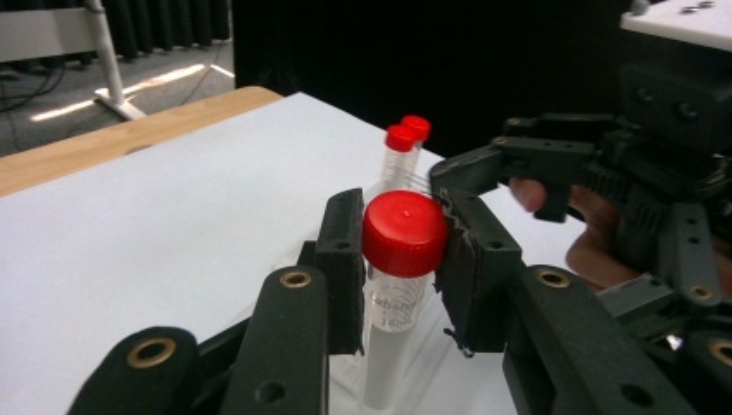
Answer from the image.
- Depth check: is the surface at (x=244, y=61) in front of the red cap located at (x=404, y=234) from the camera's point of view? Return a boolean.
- false
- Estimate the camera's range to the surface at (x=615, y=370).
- 45 mm
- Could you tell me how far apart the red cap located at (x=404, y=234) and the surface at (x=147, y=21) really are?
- 2414 mm
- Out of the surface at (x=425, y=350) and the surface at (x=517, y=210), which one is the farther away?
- the surface at (x=517, y=210)
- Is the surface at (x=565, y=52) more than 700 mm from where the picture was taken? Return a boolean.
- true
